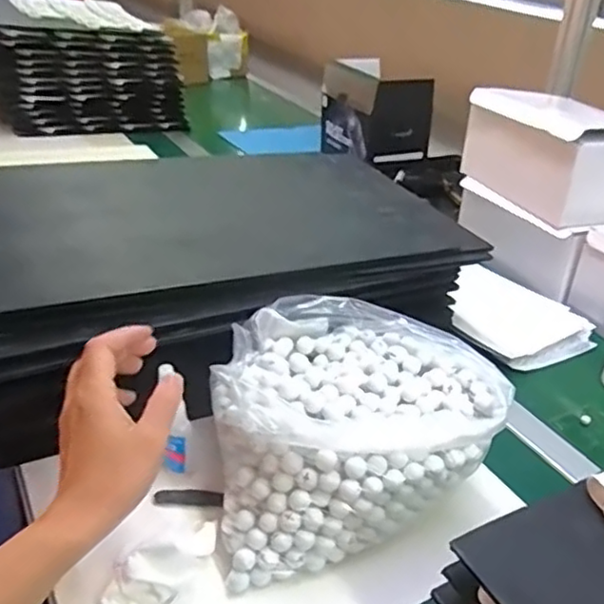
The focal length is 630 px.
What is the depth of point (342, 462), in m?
0.489
